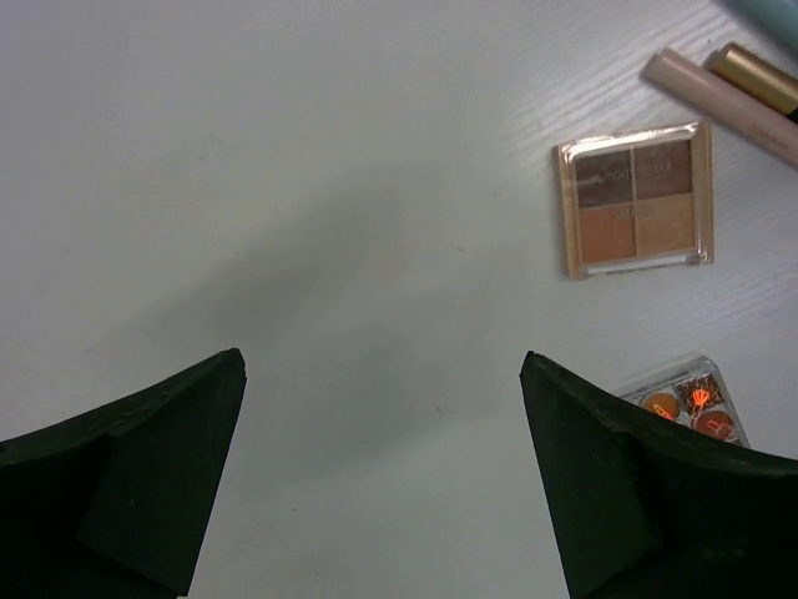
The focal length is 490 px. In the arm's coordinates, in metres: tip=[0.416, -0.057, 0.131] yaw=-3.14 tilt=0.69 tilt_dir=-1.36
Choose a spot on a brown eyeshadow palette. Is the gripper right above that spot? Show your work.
Brown eyeshadow palette: pixel (636, 187)
Spot straight below the gripper: (427, 291)
Offset right in the picture: about 0.101 m
Offset up in the picture: about 0.053 m
Picture right, in the arm's axes = (cos(yaw), sin(yaw)) = (cos(-3.14), sin(-3.14)) = (-1.000, -0.002)
Picture up, in the arm's axes = (-sin(yaw), cos(yaw)) = (0.002, -1.000)
Move = offset right * picture right + offset up * picture up = 0.101 * (-1.000, -0.002) + 0.053 * (0.002, -1.000) = (-0.101, -0.053) m
Goal = tip + move = (0.416, -0.057) + (-0.101, -0.053) = (0.315, -0.110) m
Distance to move = sqrt((-0.101)^2 + (-0.053)^2) = 0.114 m
Lined up (within 0.02 m)? 0.114 >= 0.02, so no
